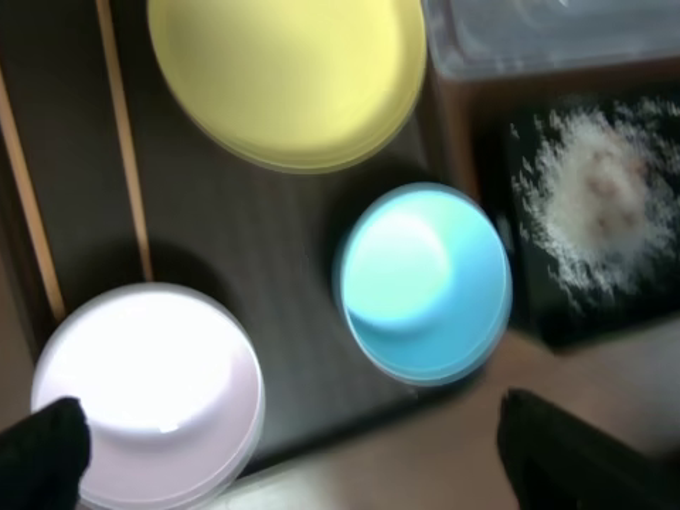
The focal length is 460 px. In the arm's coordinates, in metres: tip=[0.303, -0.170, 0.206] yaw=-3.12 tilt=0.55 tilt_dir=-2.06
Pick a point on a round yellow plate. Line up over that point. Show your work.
Round yellow plate: pixel (292, 72)
Where the gripper would land: (196, 319)
Error right in the picture ~ 0.065 m
Error up in the picture ~ 0.162 m
Picture right, in the arm's axes = (cos(yaw), sin(yaw)) = (cos(-3.12), sin(-3.12)) = (-1.000, -0.022)
Picture up, in the arm's axes = (-sin(yaw), cos(yaw)) = (0.022, -1.000)
Move = error right * picture right + error up * picture up = 0.065 * (-1.000, -0.022) + 0.162 * (0.022, -1.000) = (-0.061, -0.163) m
Goal = tip + move = (0.303, -0.170) + (-0.061, -0.163) = (0.242, -0.333) m
Length of the move = sqrt((-0.061)**2 + (-0.163)**2) = 0.174 m
Lined up to begin with (within 0.02 m)? 0.174 >= 0.02, so no
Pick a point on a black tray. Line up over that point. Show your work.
Black tray: pixel (248, 224)
Where the gripper would land: (196, 319)
Error right in the picture ~ 0.036 m
Error up in the picture ~ 0.058 m
Picture right, in the arm's axes = (cos(yaw), sin(yaw)) = (cos(-3.12), sin(-3.12)) = (-1.000, -0.022)
Picture up, in the arm's axes = (-sin(yaw), cos(yaw)) = (0.022, -1.000)
Move = error right * picture right + error up * picture up = 0.036 * (-1.000, -0.022) + 0.058 * (0.022, -1.000) = (-0.035, -0.059) m
Goal = tip + move = (0.303, -0.170) + (-0.035, -0.059) = (0.268, -0.229) m
Length of the move = sqrt((-0.035)**2 + (-0.059)**2) = 0.069 m
Lined up to begin with (within 0.02 m)? 0.069 >= 0.02, so no
